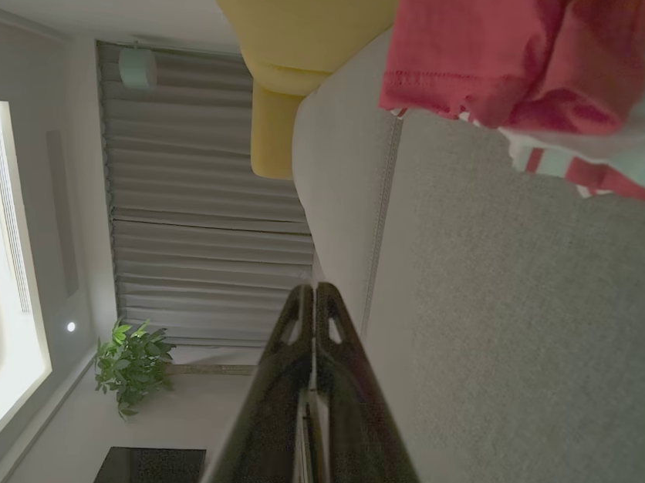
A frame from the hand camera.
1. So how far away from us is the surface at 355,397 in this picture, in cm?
6.6
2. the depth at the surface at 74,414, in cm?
300.5
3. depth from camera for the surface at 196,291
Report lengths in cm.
396.8
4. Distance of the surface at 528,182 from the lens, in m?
0.178
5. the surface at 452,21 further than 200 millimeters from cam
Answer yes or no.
No
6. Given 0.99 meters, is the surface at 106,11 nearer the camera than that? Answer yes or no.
No
